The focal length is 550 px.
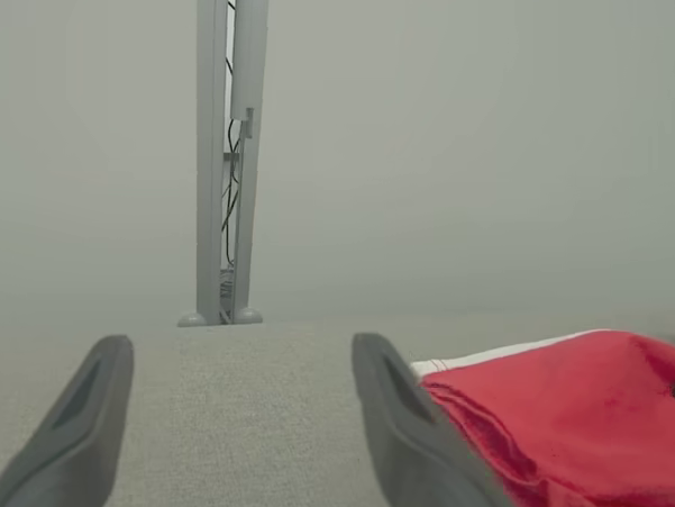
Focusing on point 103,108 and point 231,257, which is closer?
point 103,108

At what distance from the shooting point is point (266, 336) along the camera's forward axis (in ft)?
1.36

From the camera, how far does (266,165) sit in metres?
0.69

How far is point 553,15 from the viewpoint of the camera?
2.420 ft

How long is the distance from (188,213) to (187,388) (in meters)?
0.37

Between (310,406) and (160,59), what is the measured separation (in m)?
0.44

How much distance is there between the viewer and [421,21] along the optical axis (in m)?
0.69

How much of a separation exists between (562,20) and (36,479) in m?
0.81

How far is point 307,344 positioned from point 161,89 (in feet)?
1.20

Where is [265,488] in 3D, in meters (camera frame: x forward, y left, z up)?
(0.258, 0.034, -0.115)

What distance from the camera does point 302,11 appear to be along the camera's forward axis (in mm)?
647

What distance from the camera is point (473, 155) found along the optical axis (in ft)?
2.53

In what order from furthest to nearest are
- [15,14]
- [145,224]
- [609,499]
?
[145,224]
[15,14]
[609,499]

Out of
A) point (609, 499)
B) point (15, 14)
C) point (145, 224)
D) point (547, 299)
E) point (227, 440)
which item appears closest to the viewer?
point (609, 499)

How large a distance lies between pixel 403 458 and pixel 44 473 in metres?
0.05

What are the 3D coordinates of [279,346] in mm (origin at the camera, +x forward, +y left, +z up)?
(399, 42, -68)

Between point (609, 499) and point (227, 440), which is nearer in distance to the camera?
point (609, 499)

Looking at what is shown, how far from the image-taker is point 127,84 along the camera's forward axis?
0.60m

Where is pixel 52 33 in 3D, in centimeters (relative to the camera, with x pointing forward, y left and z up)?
(55.4, 29.3, 22.9)

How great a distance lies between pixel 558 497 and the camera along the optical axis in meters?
0.23

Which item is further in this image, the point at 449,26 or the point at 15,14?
the point at 449,26

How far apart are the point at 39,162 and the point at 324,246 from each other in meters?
0.37

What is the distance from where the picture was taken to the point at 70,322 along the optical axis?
657mm
